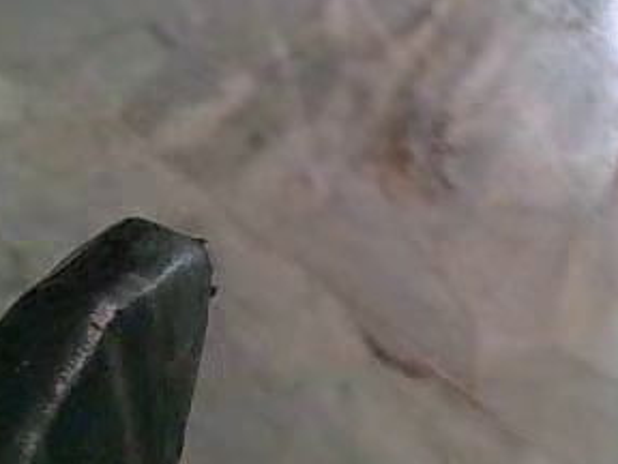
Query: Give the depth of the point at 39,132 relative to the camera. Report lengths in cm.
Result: 111.6 cm
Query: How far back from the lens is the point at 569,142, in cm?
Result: 115.5 cm
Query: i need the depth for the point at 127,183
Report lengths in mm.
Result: 1064 mm
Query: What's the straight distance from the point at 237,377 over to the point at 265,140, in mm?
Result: 344 mm
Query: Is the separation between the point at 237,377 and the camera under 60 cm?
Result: No
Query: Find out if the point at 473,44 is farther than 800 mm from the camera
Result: Yes
